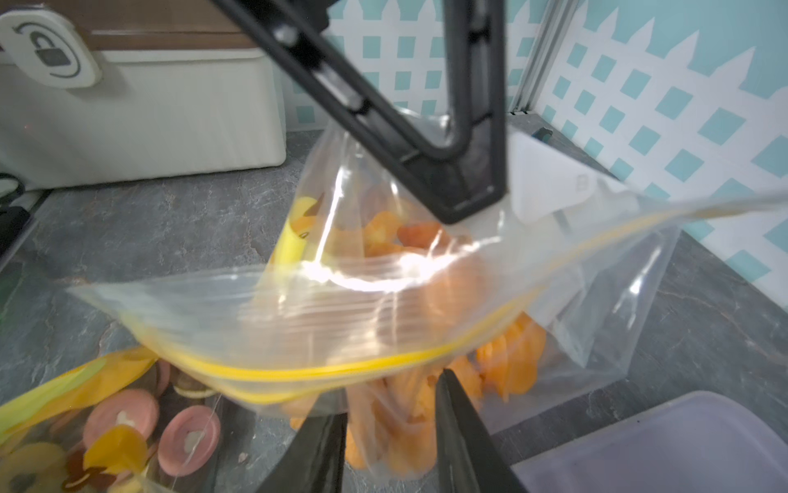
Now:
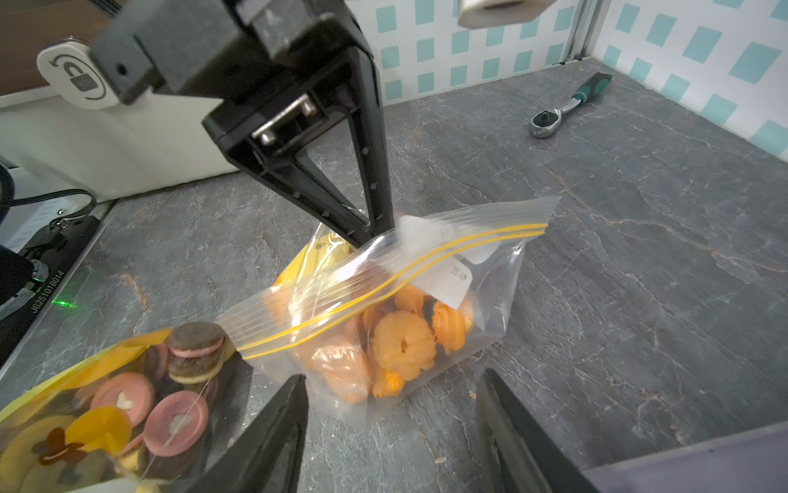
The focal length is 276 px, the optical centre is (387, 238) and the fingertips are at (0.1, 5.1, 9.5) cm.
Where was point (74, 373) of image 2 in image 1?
[72, 390]
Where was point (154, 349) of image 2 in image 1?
[159, 362]
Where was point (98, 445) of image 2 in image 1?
[122, 466]
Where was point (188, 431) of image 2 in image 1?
[203, 447]
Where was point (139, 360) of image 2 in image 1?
[146, 375]
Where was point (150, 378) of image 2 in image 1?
[153, 394]
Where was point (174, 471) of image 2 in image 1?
[187, 492]
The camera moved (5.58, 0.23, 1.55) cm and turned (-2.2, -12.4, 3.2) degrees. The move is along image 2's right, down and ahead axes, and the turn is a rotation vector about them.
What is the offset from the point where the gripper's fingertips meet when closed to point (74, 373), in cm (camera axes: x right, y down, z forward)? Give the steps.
Same point in image 1: (72, 390)
Lens distortion: small
With the camera's turn undone = (72, 390) rotated by (2.2, 12.4, -3.2) degrees = (194, 364)
Parallax in x = 194 - 74 = 120 px
Pixels from centre = 194 - 387 = -193 px
Depth = (focal length * move right - pixels from centre * move ahead) / parallax = (276 * 5.58 - (-193) * 1.55) / 120 = (1540.08 - (-299.15)) / 120 = 1839.23 / 120 = 15.3 cm
Right of the camera: about -17.4 cm
Down from the camera: about 7.0 cm
Offset = (right, down, depth) - fingertips = (-17.4, 7.0, 15.3) - (0.1, 5.1, 9.5) = (-17.5, 1.9, 5.8) cm
Would closing now pinch that exact spot? no
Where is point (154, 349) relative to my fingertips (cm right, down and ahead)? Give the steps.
Same point in image 1: (159, 362)
Lens distortion: small
With the camera's turn undone = (159, 362) rotated by (2.2, 12.4, -3.2) degrees = (253, 343)
Parallax in x = 253 - 154 = 99 px
Pixels from centre = 253 - 387 = -134 px
Depth = (focal length * move right - pixels from centre * move ahead) / parallax = (276 * 5.58 - (-134) * 1.55) / 99 = (1540.08 - (-207.7)) / 99 = 1747.78 / 99 = 17.7 cm
Right of the camera: about -14.9 cm
Down from the camera: about 6.6 cm
Offset = (right, down, depth) - fingertips = (-14.9, 6.6, 17.7) - (0.1, 5.1, 9.5) = (-15.0, 1.5, 8.2) cm
Would closing now pinch that exact spot? no
